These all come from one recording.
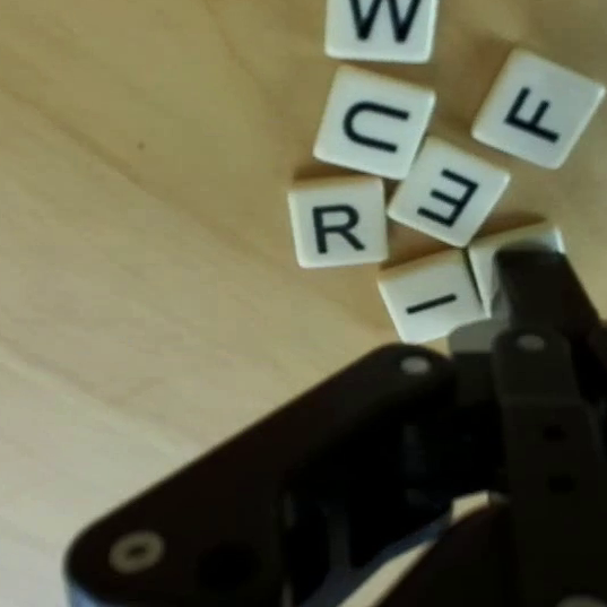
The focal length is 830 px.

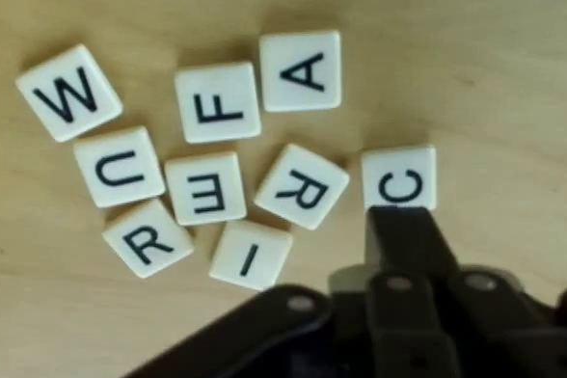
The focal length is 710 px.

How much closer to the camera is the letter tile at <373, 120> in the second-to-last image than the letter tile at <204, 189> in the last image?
28 millimeters
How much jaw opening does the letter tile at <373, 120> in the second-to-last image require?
19 millimeters
